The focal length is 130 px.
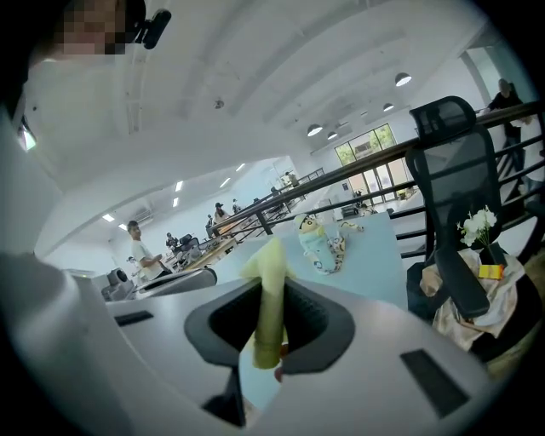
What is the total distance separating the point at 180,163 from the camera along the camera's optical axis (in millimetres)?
2248

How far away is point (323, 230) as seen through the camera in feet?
1.164

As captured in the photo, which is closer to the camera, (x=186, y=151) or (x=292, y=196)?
(x=292, y=196)

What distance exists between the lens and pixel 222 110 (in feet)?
8.971

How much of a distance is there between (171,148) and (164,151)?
0.514 feet

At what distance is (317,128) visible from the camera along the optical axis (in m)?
3.309

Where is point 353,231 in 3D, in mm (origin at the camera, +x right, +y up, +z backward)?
(380, -83, -525)

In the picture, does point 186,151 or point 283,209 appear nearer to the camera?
point 186,151

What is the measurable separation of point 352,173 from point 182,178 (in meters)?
2.902

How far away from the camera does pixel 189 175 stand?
2.429 m

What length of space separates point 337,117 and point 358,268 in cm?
637.7

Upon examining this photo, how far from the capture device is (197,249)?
1.564 meters

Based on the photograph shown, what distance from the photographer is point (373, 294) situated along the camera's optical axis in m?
0.234

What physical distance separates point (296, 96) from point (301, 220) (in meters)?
4.643

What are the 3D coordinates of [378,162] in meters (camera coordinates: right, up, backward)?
(0.605, 0.289, -0.565)

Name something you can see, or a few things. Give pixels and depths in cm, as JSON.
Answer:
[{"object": "yellow cloth", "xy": [271, 289], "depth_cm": 8.8}]

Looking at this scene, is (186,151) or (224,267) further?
(186,151)

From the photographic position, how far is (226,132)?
3.040 m
